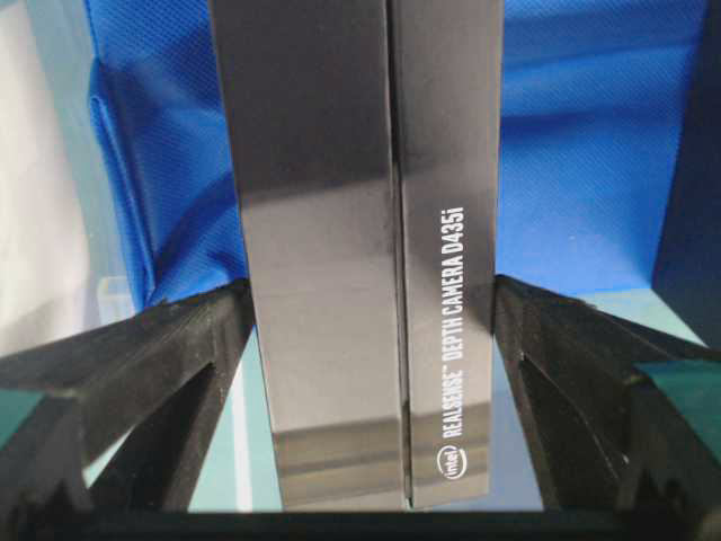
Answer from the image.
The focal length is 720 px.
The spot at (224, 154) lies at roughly nine inches from the camera.
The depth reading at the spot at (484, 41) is five inches.
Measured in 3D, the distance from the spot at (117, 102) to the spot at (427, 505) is five inches.
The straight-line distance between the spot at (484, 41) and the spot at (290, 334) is three inches.
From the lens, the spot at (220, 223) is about nine inches away.
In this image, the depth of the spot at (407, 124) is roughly five inches.
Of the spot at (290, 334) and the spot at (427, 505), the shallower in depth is the spot at (290, 334).
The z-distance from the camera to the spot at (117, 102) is eight inches.
